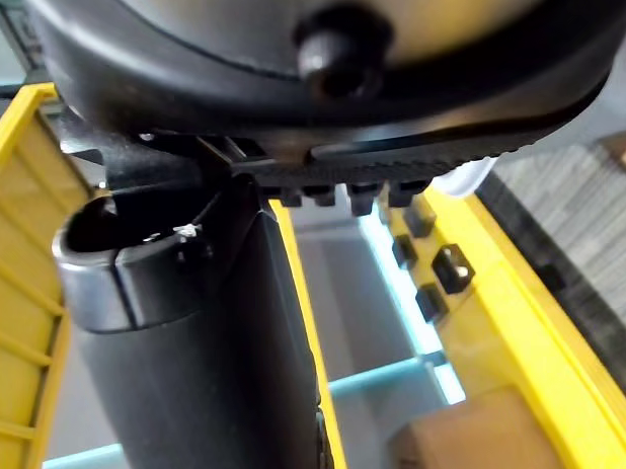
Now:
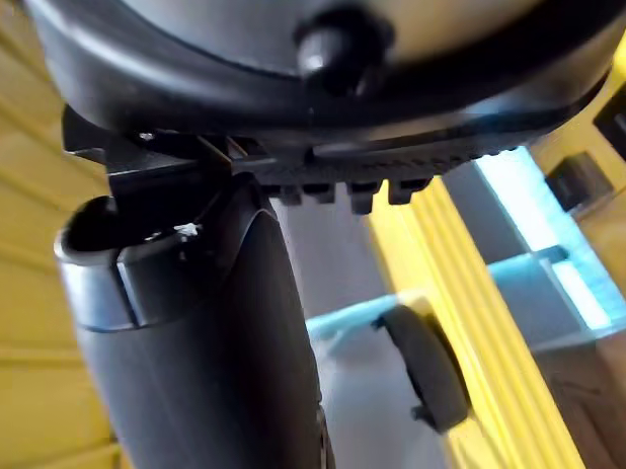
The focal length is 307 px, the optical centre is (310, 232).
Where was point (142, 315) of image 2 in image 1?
moved
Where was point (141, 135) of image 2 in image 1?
on the gripper
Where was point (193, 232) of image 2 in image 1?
on the gripper
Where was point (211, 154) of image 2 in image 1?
on the gripper
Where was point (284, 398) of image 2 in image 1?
on the gripper
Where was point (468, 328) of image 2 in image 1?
hidden
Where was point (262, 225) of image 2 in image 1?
on the gripper
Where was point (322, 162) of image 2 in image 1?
on the gripper
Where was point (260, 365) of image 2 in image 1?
on the gripper
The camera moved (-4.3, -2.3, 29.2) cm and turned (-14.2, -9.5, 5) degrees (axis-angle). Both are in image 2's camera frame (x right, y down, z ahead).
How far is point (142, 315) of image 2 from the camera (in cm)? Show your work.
Same point in image 1: it moved, so can't triangulate
Estimated depth ≈ 5.3 cm
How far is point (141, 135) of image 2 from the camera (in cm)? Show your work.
Same point in image 1: it moves with the camera, so can't triangulate
Estimated depth ≈ 6.3 cm
